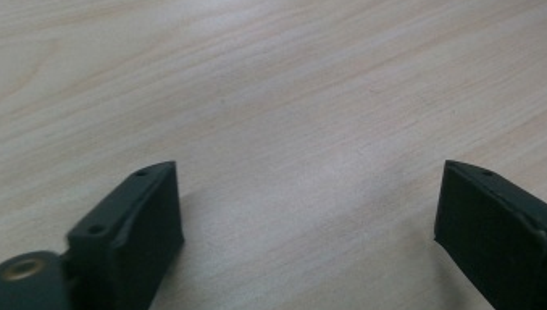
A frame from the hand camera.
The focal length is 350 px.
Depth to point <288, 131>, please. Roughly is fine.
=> 0.12 m
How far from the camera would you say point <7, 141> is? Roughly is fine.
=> 0.11 m
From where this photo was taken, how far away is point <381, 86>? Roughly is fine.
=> 0.14 m
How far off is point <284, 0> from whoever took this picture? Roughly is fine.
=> 0.15 m
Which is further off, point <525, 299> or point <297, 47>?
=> Point <297, 47>
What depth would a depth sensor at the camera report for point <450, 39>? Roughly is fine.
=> 0.15 m
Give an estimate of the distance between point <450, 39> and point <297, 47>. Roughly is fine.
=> 0.07 m
